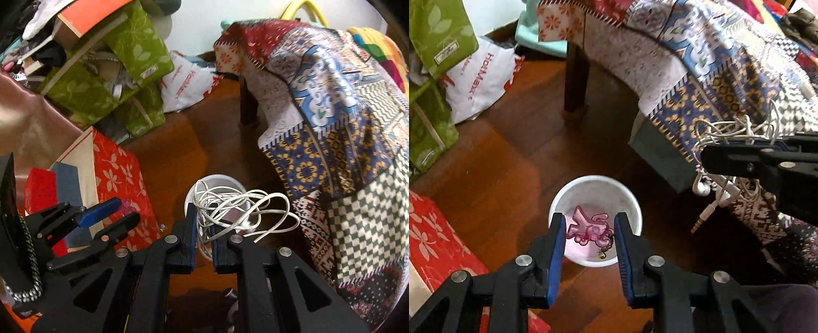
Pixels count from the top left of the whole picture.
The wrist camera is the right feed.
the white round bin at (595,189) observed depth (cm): 49.0
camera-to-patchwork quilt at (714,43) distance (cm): 28.2
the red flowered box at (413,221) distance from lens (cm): 27.9
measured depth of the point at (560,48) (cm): 76.6
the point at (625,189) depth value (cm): 45.2
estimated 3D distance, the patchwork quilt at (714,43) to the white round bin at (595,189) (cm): 38.6
